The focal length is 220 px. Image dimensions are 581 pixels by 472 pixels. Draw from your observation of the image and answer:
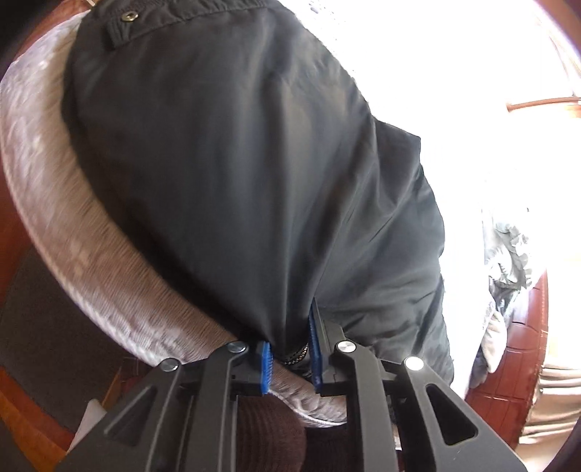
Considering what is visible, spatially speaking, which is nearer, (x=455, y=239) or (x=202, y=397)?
(x=202, y=397)

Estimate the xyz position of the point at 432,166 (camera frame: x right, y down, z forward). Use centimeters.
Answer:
(37.3, -21.1, 47.0)

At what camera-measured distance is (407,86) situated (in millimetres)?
479

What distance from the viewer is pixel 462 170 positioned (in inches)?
28.24

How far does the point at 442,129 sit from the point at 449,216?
41.5cm

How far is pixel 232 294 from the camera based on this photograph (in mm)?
94

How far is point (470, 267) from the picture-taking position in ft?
2.09

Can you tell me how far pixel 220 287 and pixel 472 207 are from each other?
3.585 ft

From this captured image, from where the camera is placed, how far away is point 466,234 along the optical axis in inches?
24.87

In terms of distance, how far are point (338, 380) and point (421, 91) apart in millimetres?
921

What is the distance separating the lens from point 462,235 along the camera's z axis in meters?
0.58

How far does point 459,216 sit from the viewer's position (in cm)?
58.6

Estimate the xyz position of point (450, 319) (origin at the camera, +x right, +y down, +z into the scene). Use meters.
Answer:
(0.431, 0.196, 0.465)

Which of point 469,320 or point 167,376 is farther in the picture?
point 469,320

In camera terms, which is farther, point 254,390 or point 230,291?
point 230,291

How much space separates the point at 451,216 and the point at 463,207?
0.22 metres

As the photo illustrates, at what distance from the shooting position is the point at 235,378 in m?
0.07

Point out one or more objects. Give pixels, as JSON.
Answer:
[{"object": "rumpled grey cloth", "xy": [508, 260]}, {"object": "grey quilted cover", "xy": [72, 254]}]
